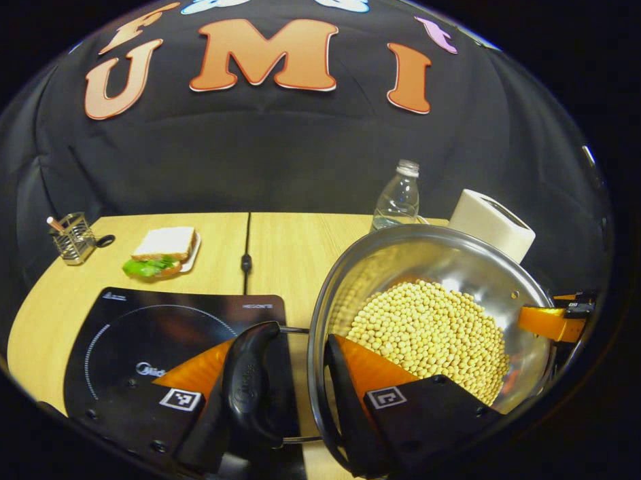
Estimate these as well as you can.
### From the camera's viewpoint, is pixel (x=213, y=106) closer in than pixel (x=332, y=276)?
No.

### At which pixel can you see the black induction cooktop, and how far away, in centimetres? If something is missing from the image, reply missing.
(x=151, y=328), 17.3cm

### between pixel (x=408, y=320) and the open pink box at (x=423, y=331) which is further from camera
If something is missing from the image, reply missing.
missing

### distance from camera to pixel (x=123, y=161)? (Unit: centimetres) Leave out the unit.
40.6

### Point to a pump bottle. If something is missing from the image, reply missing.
missing

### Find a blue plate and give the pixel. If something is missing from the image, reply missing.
missing

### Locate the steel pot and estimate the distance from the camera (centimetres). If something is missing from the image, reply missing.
(x=444, y=260), 23.8cm

